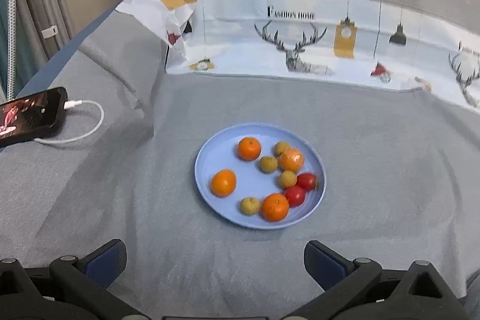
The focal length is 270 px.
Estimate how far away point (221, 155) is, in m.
0.415
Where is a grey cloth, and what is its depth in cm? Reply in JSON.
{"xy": [415, 167], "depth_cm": 40.5}
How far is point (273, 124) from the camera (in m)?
0.475
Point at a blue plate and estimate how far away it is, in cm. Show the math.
Location: (217, 155)
Edges: (194, 176), (326, 176)
Span in the image = 326 − 194 = 132 px
True span ≈ 18.9 cm
Distance from the camera = focal length × true span ÷ span in the image = 270 × 18.9 ÷ 132 = 38.7 cm
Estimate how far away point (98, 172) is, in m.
0.297
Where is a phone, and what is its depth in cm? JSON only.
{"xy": [36, 115], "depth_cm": 25.2}
